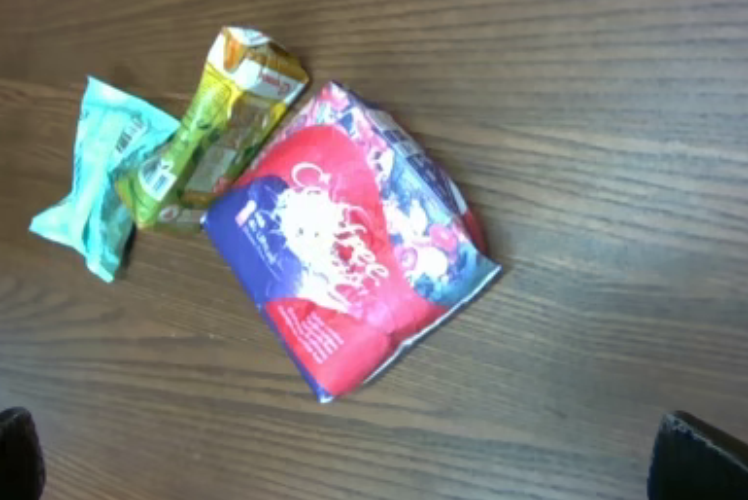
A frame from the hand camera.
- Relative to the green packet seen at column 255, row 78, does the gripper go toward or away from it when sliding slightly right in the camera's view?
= away from
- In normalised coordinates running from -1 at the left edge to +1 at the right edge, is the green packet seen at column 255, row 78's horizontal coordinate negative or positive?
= negative
